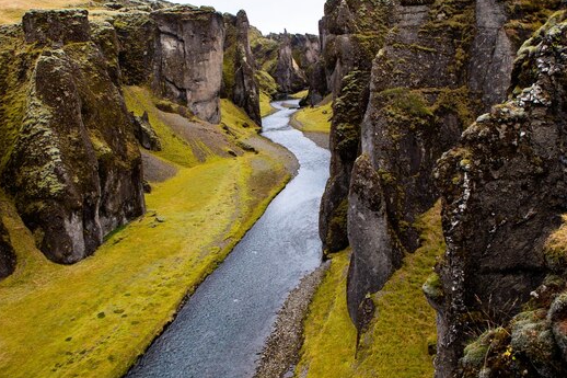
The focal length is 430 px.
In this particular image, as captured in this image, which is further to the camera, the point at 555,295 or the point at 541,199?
the point at 541,199

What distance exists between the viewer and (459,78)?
29617mm

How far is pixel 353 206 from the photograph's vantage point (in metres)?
28.1

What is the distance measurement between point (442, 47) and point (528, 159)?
756 inches

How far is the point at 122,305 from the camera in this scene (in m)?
36.2

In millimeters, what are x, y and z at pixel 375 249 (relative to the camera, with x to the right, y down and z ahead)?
(5833, 3783, 26674)

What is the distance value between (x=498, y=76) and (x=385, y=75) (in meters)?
7.44

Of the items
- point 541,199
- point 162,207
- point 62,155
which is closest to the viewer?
point 541,199

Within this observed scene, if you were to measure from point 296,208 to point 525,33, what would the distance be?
3830cm

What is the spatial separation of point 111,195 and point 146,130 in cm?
3161

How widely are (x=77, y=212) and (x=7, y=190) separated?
7235 mm

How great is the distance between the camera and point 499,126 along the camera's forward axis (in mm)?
13809

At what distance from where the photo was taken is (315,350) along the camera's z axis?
27928 mm

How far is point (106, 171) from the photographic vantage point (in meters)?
48.3

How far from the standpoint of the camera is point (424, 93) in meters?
29.6

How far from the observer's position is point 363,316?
25.7 metres

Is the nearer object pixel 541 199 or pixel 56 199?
pixel 541 199

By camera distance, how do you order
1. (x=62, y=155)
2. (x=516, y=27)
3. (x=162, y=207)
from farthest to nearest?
(x=162, y=207) > (x=62, y=155) > (x=516, y=27)

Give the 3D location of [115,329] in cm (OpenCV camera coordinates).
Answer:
(-1283, 1071, 3331)

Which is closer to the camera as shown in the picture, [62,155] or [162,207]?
[62,155]

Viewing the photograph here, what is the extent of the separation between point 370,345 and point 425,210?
9681 millimetres

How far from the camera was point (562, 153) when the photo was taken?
13396 mm

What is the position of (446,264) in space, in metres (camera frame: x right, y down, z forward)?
(5.85, 2.72, 15.18)
